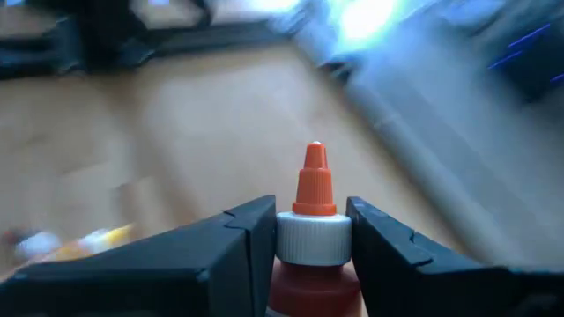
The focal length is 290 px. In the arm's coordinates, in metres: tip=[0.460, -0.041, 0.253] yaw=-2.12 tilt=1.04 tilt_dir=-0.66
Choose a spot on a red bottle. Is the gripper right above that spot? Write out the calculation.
Red bottle: pixel (313, 231)
Spot straight below the gripper: (315, 208)
Offset right in the image ≈ -0.005 m
Offset up in the image ≈ -0.016 m
Image right, in the arm's axes = (cos(yaw), sin(yaw)) = (cos(-2.12), sin(-2.12)) = (-0.522, -0.853)
Image up, in the arm's axes = (-sin(yaw), cos(yaw)) = (0.853, -0.522)
Move = offset right * image right + offset up * image up = -0.005 * (-0.522, -0.853) + (-0.016) * (0.853, -0.522) = (-0.011, 0.013) m
Target = tip + move = (0.460, -0.041) + (-0.011, 0.013) = (0.449, -0.028) m
Length of the move = sqrt((-0.011)^2 + 0.013^2) = 0.017 m
Lined up (within 0.02 m)? 0.017 < 0.02, so yes
